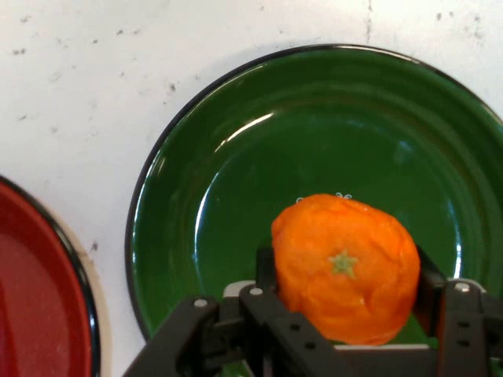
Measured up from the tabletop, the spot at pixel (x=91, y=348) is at 1.4 inches.
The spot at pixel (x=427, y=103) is 0.6 inches above the tabletop.
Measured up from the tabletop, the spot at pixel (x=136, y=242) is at 1.2 inches.
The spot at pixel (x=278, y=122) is 0.0 inches above the tabletop.
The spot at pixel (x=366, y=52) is 1.1 inches above the tabletop.
